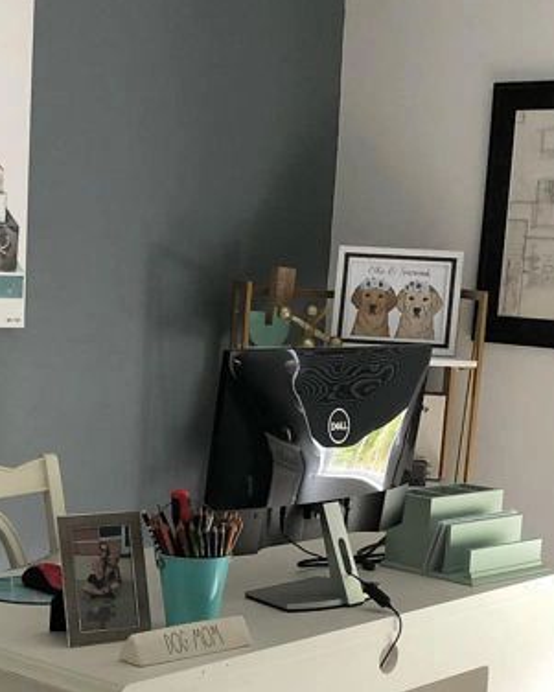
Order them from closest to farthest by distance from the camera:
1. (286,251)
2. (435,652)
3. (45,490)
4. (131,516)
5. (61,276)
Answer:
1. (131,516)
2. (435,652)
3. (45,490)
4. (61,276)
5. (286,251)

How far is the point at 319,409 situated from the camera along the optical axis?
2.34 metres

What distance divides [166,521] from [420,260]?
1.84 metres

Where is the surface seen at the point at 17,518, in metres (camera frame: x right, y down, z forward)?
(-0.63, 0.42, 3.52)

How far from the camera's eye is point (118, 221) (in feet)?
12.2

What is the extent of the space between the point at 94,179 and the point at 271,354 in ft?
4.91

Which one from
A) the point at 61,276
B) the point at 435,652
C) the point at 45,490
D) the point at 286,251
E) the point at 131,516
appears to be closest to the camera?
the point at 131,516

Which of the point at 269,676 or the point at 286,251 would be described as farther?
the point at 286,251

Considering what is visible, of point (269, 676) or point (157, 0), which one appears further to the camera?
point (157, 0)

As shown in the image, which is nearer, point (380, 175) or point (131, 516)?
point (131, 516)

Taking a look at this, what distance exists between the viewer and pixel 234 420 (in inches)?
89.4

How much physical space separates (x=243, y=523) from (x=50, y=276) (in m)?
1.28

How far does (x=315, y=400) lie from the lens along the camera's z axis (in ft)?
7.67

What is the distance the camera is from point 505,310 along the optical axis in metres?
4.06

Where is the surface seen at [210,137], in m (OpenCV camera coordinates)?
(-0.18, -0.55, 3.96)

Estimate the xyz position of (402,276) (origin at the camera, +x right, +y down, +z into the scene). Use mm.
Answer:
(322, -176, 3903)

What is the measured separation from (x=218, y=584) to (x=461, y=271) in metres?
1.97

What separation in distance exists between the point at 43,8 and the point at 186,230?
710 mm

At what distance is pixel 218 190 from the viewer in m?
3.99

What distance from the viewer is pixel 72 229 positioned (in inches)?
141

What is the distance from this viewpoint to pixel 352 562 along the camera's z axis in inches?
94.3

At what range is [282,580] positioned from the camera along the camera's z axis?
2.52 metres

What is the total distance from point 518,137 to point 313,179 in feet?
1.99
